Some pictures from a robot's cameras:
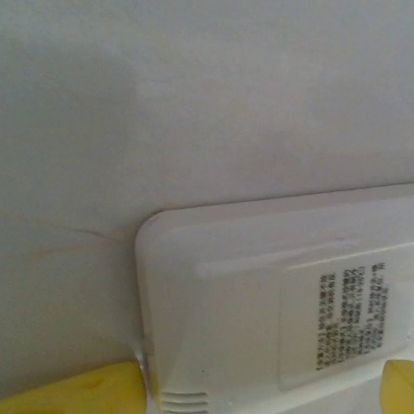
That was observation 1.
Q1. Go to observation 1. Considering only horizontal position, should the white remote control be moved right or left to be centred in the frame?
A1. left

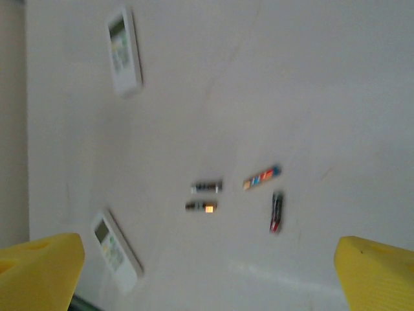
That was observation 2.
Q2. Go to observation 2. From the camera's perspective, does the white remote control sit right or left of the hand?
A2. left

